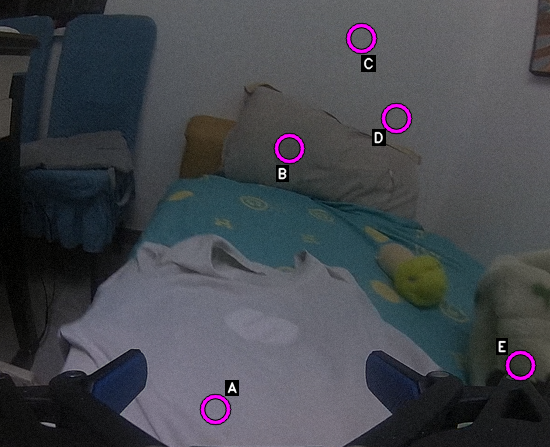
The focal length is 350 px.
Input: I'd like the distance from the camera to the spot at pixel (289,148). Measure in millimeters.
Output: 1092 millimeters
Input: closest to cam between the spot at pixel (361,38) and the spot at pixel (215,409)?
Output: the spot at pixel (215,409)
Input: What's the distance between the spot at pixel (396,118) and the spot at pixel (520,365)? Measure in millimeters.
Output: 1147 millimeters
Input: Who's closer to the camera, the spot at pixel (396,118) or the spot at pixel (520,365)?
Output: the spot at pixel (520,365)
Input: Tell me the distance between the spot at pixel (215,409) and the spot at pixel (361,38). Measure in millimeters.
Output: 1315 millimeters
